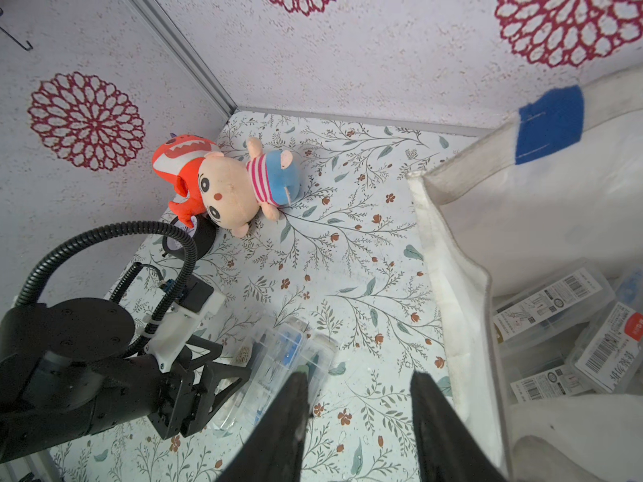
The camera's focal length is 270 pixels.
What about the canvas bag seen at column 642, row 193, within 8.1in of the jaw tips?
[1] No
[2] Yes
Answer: 1
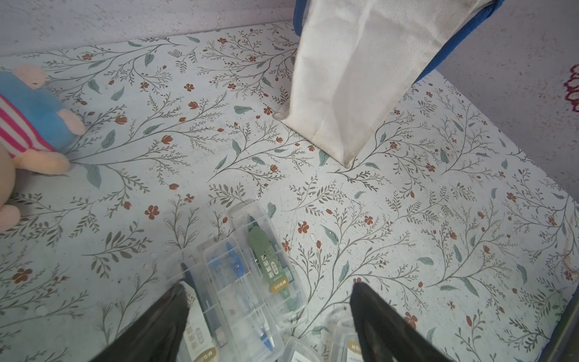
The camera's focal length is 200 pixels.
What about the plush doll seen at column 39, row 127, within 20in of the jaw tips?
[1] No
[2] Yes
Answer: 2
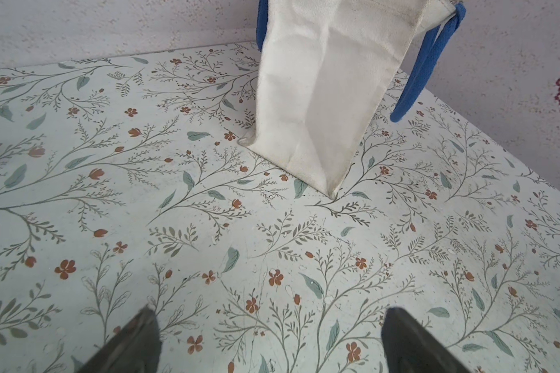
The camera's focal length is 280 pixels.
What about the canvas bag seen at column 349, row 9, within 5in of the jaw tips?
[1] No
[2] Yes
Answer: 1
